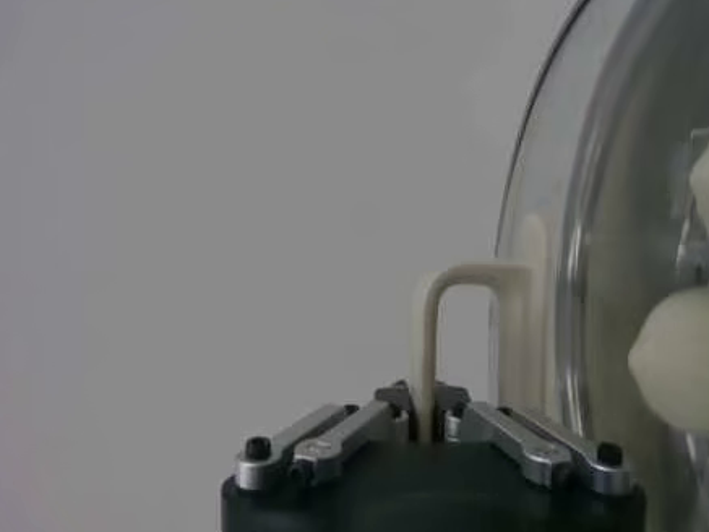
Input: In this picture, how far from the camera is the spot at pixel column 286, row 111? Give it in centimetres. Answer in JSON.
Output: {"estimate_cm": 51.7}
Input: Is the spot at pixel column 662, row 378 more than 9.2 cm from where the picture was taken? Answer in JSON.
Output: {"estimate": true}
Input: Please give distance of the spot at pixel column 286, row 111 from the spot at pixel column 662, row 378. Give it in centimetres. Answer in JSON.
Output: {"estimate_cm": 40.7}
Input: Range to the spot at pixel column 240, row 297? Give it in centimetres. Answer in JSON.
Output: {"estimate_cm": 52.6}
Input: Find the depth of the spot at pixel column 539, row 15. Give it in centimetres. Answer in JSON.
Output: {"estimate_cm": 48.2}
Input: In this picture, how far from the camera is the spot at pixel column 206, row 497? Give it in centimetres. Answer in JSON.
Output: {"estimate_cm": 53.1}
